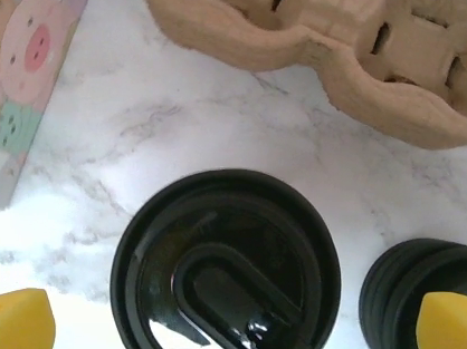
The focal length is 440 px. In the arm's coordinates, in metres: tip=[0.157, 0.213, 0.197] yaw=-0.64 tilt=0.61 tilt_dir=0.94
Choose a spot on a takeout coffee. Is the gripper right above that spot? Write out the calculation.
Takeout coffee: at (224, 284)
Spot straight below the gripper: (237, 271)
Gap right in the image: about -0.004 m
Gap up in the image: about -0.004 m
Image right, in the arm's axes = (cos(yaw), sin(yaw)) = (cos(-0.64), sin(-0.64)) = (0.802, -0.597)
Image up, in the arm's axes = (-sin(yaw), cos(yaw)) = (0.597, 0.802)
Move = gap right * image right + gap up * image up = -0.004 * (0.802, -0.597) + (-0.004) * (0.597, 0.802) = (-0.006, -0.001) m
Target = tip + move = (0.157, 0.213) + (-0.006, -0.001) = (0.151, 0.212) m
Distance to move = sqrt((-0.006)^2 + (-0.001)^2) = 0.006 m
Lined up (within 0.02 m)? 0.006 < 0.02, so yes
